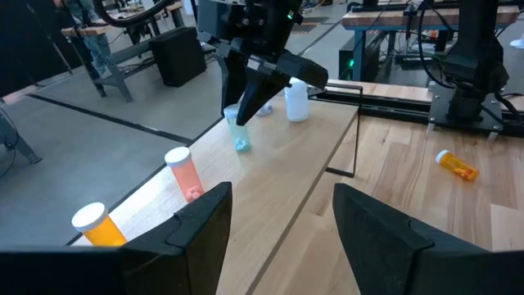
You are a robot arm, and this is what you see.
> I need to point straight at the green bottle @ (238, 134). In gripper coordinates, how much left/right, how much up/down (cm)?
4.5 centimetres to the left, 4.9 centimetres down
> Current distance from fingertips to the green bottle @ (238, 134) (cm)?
approx. 26.0 centimetres
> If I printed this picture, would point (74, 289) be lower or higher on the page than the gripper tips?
lower
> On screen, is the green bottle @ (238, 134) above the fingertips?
yes
